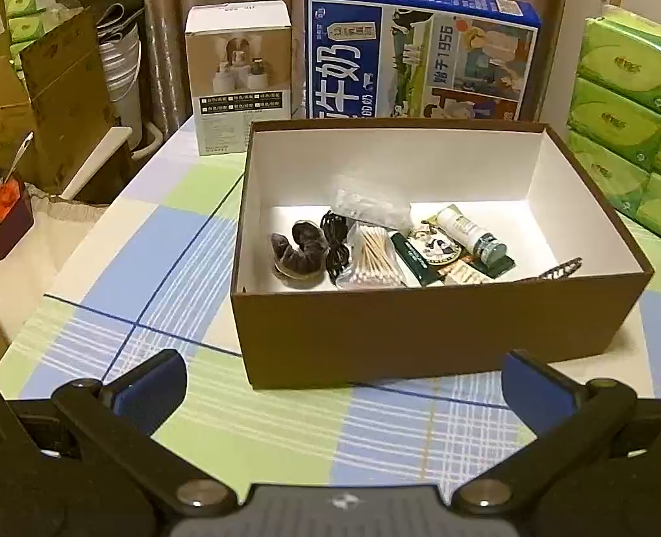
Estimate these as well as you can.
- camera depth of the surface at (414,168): 53.5 cm.
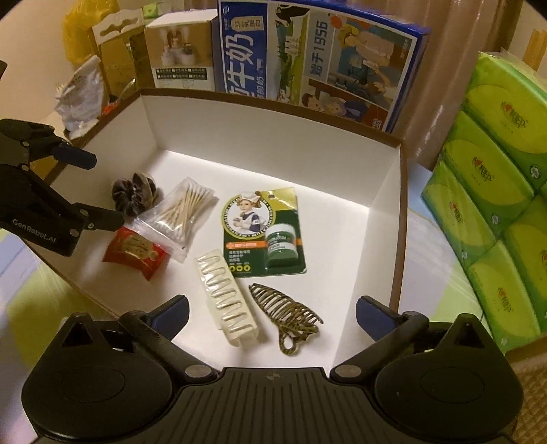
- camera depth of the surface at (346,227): 30.0 cm.
